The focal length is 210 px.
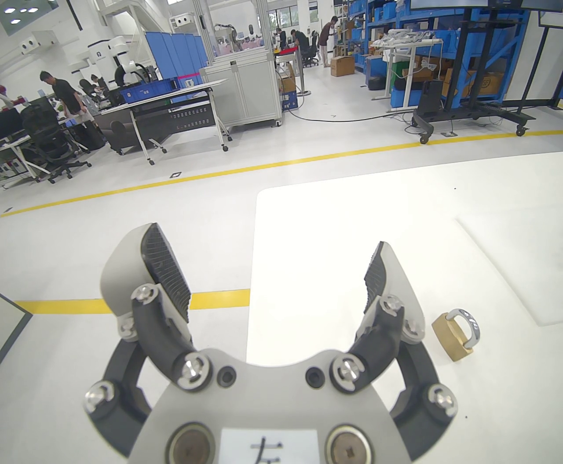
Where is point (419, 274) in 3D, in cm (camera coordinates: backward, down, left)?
(-29.7, 6.0, -21.0)

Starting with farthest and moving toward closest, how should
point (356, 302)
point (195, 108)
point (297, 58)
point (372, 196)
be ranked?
point (297, 58)
point (195, 108)
point (372, 196)
point (356, 302)

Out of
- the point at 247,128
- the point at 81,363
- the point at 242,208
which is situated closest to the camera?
the point at 81,363

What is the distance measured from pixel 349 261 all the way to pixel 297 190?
0.21m

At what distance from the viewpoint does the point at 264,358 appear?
258mm

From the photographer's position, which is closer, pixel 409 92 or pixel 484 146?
pixel 484 146

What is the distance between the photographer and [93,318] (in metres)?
1.26

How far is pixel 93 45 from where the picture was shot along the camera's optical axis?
9.848ft

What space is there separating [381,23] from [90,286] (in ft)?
19.76

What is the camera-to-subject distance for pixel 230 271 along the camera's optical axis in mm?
1352

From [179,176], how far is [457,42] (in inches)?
134.17

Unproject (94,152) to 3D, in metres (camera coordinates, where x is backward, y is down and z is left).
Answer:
(-3.994, -1.609, 3.568)

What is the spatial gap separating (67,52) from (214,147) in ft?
18.27

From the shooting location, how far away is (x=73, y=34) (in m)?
4.33

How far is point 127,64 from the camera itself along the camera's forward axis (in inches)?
121.62

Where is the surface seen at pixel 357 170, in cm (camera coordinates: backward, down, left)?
(-191.5, -57.6, -76.5)

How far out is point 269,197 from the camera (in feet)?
1.57

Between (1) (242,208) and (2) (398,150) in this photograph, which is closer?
(1) (242,208)

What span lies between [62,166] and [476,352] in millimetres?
5030

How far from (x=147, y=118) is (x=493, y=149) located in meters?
3.97

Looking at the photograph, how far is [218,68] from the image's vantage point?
2.73m

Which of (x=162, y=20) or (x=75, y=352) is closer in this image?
(x=75, y=352)

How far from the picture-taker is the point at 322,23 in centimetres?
579.8
